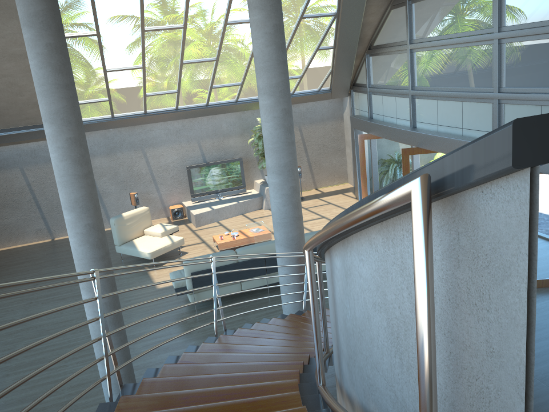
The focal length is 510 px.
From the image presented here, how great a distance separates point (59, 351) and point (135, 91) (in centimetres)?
590

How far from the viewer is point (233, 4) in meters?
9.03

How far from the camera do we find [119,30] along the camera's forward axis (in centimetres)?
895

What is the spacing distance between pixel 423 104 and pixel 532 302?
369 inches

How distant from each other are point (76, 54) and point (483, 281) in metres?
9.66

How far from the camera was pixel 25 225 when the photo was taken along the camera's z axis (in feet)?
43.2

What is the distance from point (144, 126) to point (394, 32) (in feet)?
22.6

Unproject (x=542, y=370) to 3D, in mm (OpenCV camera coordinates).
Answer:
(3159, 1933, 5959)

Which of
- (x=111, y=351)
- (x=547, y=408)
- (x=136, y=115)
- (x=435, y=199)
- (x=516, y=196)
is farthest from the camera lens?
(x=136, y=115)

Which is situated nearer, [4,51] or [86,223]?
[86,223]

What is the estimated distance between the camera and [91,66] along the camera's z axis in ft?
32.2

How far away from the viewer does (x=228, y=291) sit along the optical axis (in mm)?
8451

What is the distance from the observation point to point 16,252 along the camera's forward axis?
497 inches

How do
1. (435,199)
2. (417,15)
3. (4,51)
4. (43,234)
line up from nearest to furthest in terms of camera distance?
(435,199)
(4,51)
(417,15)
(43,234)

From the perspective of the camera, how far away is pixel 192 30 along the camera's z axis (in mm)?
9475

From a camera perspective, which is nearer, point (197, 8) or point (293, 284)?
point (293, 284)

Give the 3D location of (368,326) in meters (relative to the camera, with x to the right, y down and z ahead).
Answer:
(0.33, 0.42, 1.78)

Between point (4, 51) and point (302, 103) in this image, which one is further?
point (302, 103)

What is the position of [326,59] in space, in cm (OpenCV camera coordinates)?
(123, -347, 1194)

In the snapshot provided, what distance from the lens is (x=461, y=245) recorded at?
3.71ft

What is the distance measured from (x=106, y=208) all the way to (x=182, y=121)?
3.12 metres

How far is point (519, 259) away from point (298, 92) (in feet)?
42.0

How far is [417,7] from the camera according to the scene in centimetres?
940
